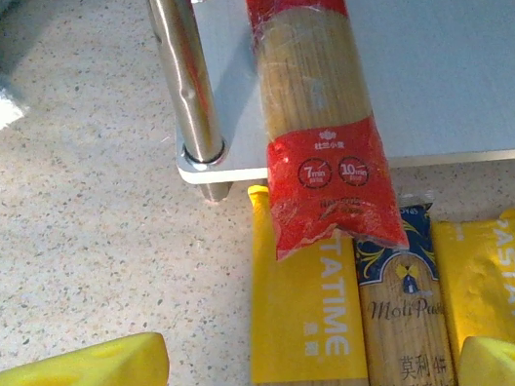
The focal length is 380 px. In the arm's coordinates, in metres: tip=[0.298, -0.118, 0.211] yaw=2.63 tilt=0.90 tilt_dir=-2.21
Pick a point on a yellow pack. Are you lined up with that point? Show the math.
Yellow pack: pixel (486, 265)
Where the gripper would land if lowered straight down: (272, 373)
Gap right in the image ≈ 0.163 m
Gap up in the image ≈ 0.080 m
Image right, in the arm's axes = (cos(yaw), sin(yaw)) = (cos(2.63), sin(2.63)) = (-0.872, 0.490)
Image up, in the arm's axes = (-sin(yaw), cos(yaw)) = (-0.490, -0.872)
Move = gap right × image right + gap up × image up = 0.163 × (-0.872, 0.490) + 0.080 × (-0.490, -0.872) = (-0.181, 0.010) m
Goal = tip + move = (0.298, -0.118) + (-0.181, 0.010) = (0.117, -0.108) m
Distance to move = √((-0.181)² + 0.010²) = 0.181 m
Lined up (within 0.02 m)? 0.181 ≥ 0.02, so no
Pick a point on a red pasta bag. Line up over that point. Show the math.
Red pasta bag: pixel (330, 182)
Where the gripper would land if lowered straight down: (272, 373)
Gap right in the image ≈ 0.024 m
Gap up in the image ≈ 0.105 m
Image right, in the arm's axes = (cos(yaw), sin(yaw)) = (cos(2.63), sin(2.63)) = (-0.872, 0.490)
Image up, in the arm's axes = (-sin(yaw), cos(yaw)) = (-0.490, -0.872)
Move = gap right × image right + gap up × image up = 0.024 × (-0.872, 0.490) + 0.105 × (-0.490, -0.872) = (-0.072, -0.080) m
Goal = tip + move = (0.298, -0.118) + (-0.072, -0.080) = (0.226, -0.198) m
Distance to move = √((-0.072)² + (-0.080)²) = 0.108 m
Lined up already (within 0.02 m)? 0.108 ≥ 0.02, so no
